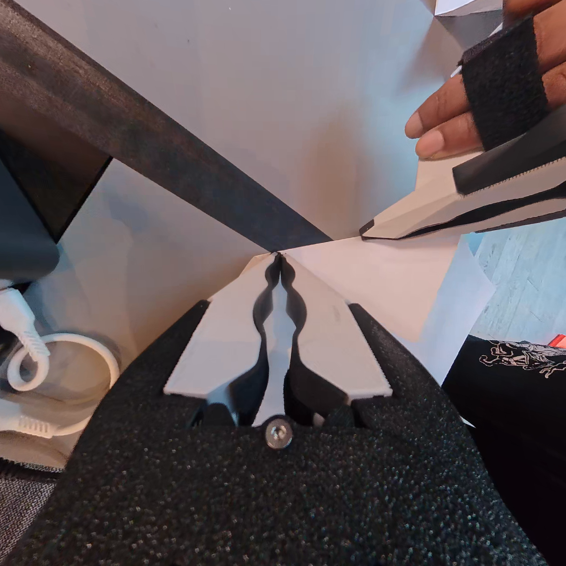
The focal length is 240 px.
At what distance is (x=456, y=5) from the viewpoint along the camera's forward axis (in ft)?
0.584

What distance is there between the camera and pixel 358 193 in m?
0.173

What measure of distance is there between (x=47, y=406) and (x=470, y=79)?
0.244 metres

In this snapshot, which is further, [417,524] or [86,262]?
[86,262]

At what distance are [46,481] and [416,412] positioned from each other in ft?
0.525

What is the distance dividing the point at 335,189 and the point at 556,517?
1.294 ft

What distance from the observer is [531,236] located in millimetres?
1474

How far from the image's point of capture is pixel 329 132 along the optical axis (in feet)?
0.525

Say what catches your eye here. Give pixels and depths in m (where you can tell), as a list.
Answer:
- white table (236,118): 0.137 m
- white cable (30,352)

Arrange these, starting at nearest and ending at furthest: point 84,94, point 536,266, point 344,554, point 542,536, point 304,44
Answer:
point 344,554
point 84,94
point 304,44
point 542,536
point 536,266

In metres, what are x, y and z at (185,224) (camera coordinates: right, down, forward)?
(-0.054, -0.033, 0.132)

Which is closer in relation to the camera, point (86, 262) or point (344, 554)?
point (344, 554)

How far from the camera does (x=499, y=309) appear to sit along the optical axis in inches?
55.49

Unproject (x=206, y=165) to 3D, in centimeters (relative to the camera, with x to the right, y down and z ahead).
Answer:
(-4.3, -6.6, 13.4)

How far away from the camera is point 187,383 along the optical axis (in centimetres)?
6.6

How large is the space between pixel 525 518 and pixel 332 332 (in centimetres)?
39.3

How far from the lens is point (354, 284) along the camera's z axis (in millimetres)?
174

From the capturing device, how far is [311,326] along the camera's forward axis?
8.6 cm
